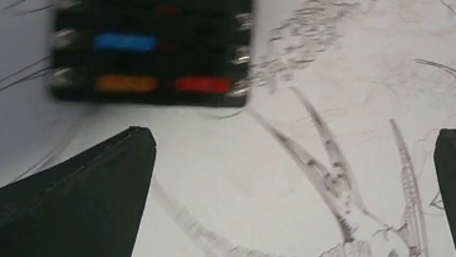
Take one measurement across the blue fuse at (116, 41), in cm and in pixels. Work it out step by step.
Physical span ≈ 2.4 cm
Endpoints: (95, 39), (156, 45)
Apparent span = √((156 − 95)² + (45 − 39)²) = 61 px
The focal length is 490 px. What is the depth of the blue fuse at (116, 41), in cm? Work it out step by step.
Distance from the camera = focal length × physical span / apparent span = 490 × 2.4 / 61 = 19.3 cm
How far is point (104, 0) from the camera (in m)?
0.193
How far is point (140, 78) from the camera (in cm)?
19.0
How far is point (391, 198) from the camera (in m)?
0.272
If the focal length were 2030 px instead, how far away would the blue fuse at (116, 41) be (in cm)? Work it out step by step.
Distance from the camera = focal length × physical span / apparent span = 2030 × 2.4 / 61 = 79.9 cm
